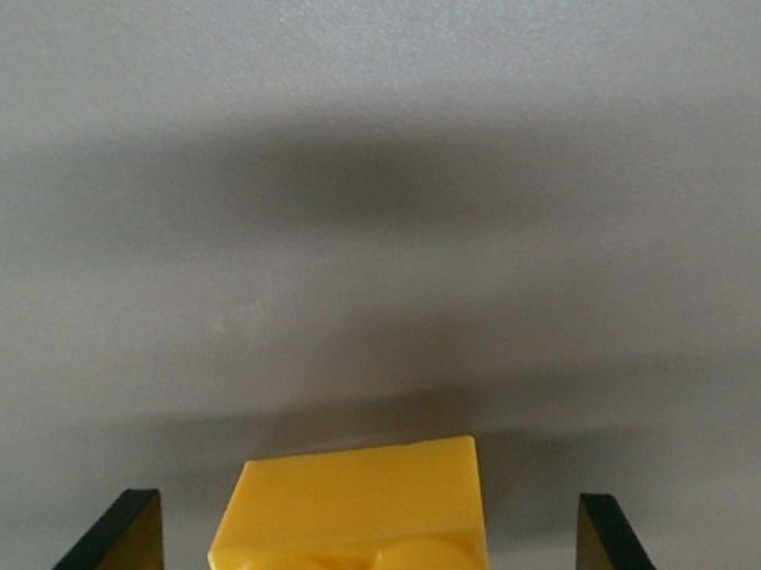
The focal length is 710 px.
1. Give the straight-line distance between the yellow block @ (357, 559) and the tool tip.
12mm.
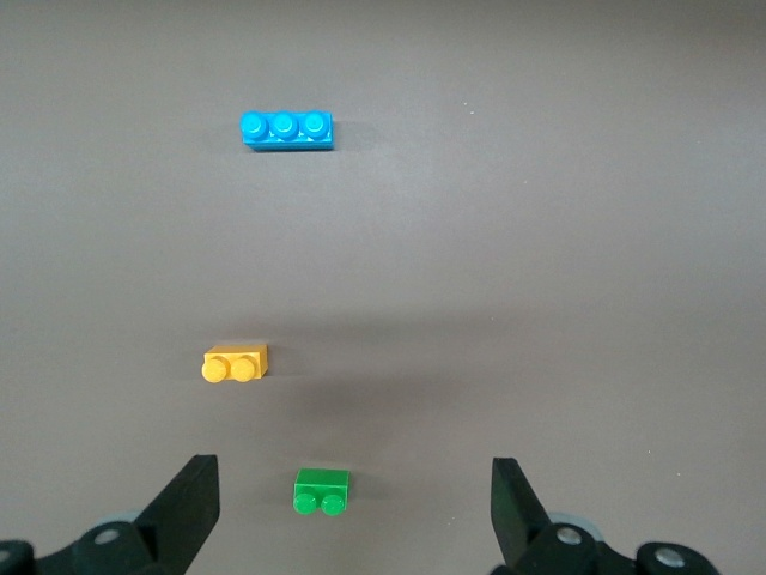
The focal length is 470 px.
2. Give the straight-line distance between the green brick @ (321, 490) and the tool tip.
428mm.
